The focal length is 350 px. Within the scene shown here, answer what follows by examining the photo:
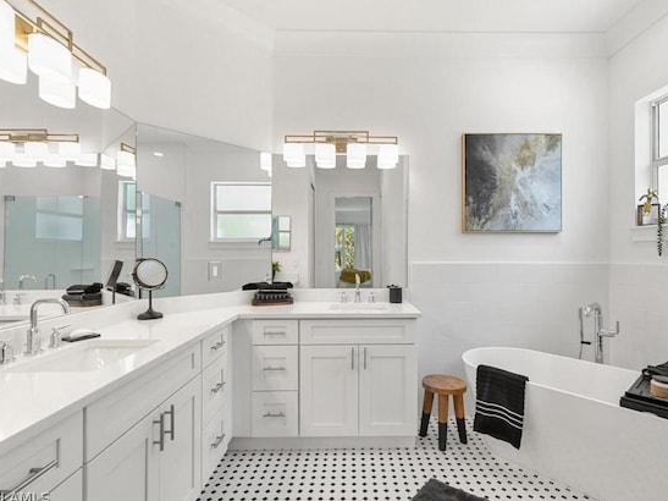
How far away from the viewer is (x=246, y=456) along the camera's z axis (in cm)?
224

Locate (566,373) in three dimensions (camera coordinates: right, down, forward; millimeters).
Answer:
(1647, 870, 2365)

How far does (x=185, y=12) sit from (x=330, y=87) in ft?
3.70

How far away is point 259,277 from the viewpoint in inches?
109

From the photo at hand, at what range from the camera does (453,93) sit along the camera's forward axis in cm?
280

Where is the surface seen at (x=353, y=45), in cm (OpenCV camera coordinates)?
(16, -166, 280)

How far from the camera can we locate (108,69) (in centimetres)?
208

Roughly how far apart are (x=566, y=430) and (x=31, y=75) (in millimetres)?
3022

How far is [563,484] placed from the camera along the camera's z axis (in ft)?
6.07

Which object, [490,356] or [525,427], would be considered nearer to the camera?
[525,427]

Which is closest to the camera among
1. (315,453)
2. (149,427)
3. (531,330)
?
(149,427)

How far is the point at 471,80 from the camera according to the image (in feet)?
9.16

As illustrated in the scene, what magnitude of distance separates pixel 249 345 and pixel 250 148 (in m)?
1.50

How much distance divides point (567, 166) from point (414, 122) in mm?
1312

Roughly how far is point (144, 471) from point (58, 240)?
41.8 inches

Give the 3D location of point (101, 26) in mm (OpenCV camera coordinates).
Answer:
(-1309, -1272, 2046)

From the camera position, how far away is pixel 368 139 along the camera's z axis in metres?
2.81

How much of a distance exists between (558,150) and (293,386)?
274 centimetres

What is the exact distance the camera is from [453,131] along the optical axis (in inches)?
111

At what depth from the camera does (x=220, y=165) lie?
8.64 feet

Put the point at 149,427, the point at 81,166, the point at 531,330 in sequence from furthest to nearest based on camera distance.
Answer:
1. the point at 531,330
2. the point at 81,166
3. the point at 149,427

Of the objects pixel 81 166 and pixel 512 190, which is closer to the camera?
pixel 81 166

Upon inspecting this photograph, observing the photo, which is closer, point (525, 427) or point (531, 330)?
point (525, 427)
